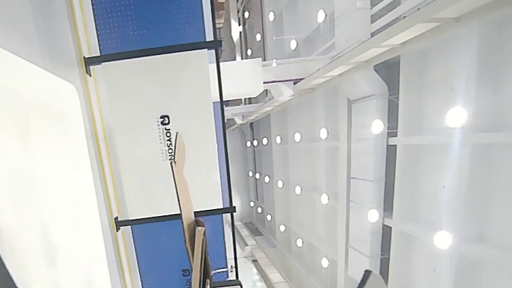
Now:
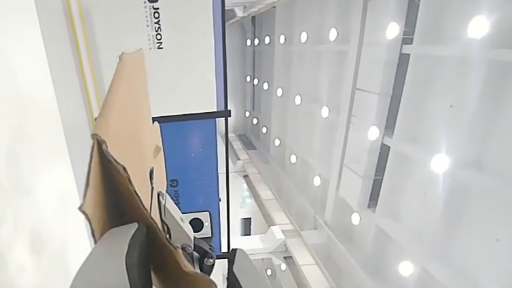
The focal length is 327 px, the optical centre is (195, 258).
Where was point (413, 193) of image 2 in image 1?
[422, 268]
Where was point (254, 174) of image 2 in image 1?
[262, 259]
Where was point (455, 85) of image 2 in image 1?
[443, 168]
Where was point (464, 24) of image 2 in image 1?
[442, 116]
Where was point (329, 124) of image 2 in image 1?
[330, 210]
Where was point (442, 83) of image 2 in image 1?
[430, 168]
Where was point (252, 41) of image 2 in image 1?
[252, 142]
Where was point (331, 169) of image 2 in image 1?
[337, 251]
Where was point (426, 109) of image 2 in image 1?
[420, 191]
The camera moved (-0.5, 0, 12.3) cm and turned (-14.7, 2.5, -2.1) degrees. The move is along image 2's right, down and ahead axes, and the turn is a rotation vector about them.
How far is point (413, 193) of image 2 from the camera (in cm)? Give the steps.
Same point in image 1: (422, 268)
Lens distortion: too large to triangulate
Estimated depth ≈ 459.9 cm
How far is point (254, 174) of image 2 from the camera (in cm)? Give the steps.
Same point in image 1: (262, 259)
Lens distortion: small
Corrected for the turn = (262, 259) rotated by (14.7, -2.5, 2.1) degrees = (251, 176)
Parallax in x = 251 − 254 = -3 px, too small to triangulate
Estimated depth ≈ 831.5 cm
